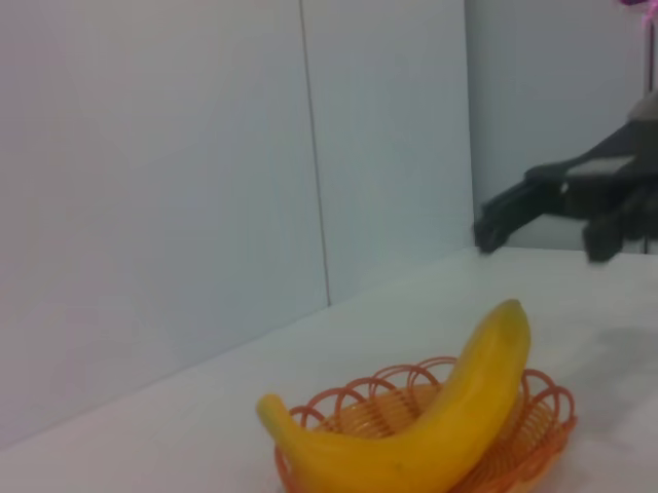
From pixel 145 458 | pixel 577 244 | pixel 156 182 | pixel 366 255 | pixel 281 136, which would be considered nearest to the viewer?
pixel 145 458

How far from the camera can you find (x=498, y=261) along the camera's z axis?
0.84m

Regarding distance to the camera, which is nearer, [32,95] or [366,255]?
[32,95]

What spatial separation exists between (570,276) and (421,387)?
0.42 meters

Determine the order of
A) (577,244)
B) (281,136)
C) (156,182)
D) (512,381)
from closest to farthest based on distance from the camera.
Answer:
(512,381), (156,182), (281,136), (577,244)

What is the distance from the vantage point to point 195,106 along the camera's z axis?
538 mm

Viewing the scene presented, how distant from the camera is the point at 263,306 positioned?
62.1cm

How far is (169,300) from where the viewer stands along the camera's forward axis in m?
0.54

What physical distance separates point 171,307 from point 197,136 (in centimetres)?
15.0

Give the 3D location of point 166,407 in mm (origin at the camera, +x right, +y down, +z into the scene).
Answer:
(-120, 122, 485)

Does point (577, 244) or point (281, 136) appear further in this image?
point (577, 244)

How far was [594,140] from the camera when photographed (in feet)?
2.70

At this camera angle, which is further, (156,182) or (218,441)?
(156,182)

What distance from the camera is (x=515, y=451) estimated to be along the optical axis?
34.5 cm

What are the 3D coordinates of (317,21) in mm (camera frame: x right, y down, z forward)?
(-5, -234, 644)

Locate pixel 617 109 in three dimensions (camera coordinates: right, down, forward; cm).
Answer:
(37.2, -17.7, 79.8)

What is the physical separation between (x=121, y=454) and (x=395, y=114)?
1.673 ft

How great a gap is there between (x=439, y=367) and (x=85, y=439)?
272 millimetres

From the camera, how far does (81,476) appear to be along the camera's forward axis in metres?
0.40

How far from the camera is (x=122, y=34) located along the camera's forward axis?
481 mm

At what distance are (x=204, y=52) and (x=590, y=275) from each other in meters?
0.50

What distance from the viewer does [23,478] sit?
0.40m

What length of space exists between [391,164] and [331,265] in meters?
0.16
